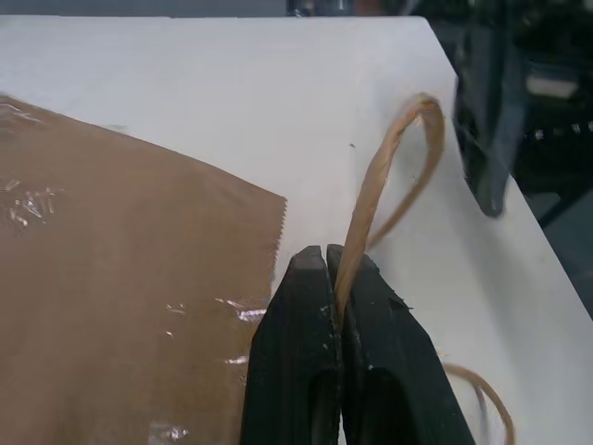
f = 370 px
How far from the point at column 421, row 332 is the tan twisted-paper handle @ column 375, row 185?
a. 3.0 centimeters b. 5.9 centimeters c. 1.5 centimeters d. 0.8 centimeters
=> a
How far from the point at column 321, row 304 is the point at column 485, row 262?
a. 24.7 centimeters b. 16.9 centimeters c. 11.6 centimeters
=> b
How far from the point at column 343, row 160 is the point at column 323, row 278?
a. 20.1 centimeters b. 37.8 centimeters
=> a
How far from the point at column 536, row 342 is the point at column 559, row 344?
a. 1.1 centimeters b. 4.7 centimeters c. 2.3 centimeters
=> a
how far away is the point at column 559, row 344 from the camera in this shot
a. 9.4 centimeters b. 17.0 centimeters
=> b
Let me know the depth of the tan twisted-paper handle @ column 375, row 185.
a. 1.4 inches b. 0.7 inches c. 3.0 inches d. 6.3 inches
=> c
